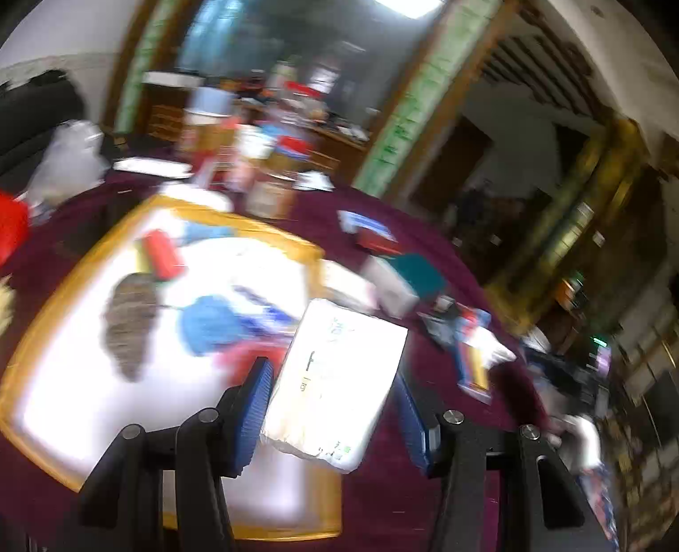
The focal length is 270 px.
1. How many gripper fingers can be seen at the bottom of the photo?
Two
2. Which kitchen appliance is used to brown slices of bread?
A toaster
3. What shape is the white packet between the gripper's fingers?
Rectangular
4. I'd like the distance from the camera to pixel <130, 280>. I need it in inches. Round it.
About 7 inches from the camera.
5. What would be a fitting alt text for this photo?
A robot gripper holds up a white packet over a cluttered table with a dark purple cloth.
